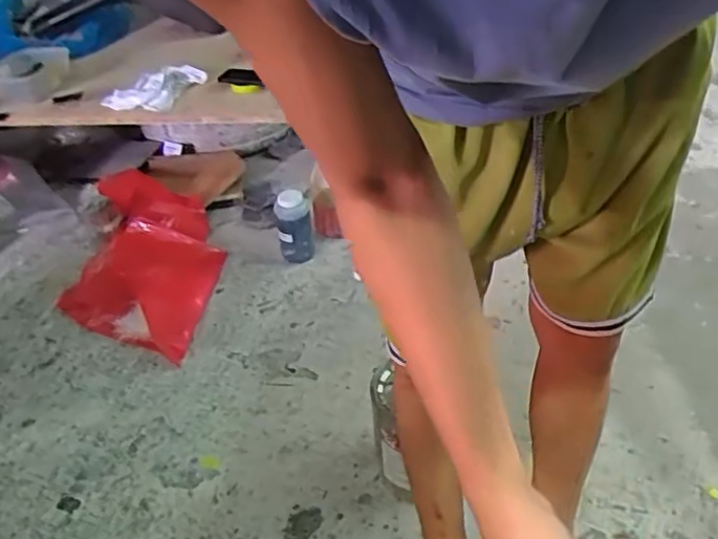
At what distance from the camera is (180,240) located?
1735 millimetres

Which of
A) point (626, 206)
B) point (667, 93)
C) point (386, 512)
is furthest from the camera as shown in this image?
point (386, 512)

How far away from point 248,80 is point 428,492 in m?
1.24

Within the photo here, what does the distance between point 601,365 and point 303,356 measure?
0.75 meters

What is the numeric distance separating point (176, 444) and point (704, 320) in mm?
1149

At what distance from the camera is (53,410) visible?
1.26m

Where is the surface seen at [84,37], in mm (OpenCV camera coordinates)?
(-891, -753, 2041)

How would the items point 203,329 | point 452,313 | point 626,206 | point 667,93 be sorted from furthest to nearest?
point 203,329 → point 626,206 → point 667,93 → point 452,313

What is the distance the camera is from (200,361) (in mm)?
1389

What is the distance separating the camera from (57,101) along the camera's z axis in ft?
5.44

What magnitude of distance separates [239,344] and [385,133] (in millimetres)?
1100

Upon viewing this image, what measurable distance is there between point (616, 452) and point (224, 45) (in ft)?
5.33

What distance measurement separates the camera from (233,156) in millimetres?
2141

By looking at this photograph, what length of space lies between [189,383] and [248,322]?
0.726 ft

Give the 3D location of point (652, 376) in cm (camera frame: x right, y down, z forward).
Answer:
(58.4, 21.4, 125.2)

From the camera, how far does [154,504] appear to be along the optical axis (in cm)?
109.4

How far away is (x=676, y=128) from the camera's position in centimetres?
57.9

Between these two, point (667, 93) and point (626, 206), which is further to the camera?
point (626, 206)

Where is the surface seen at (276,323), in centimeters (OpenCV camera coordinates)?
(-19.6, 12.8, 148.9)

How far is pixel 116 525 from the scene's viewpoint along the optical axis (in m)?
1.06

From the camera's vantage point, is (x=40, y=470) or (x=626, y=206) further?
(x=40, y=470)

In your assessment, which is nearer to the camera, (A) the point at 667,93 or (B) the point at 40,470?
(A) the point at 667,93

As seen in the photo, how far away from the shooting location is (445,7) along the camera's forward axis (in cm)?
26.9
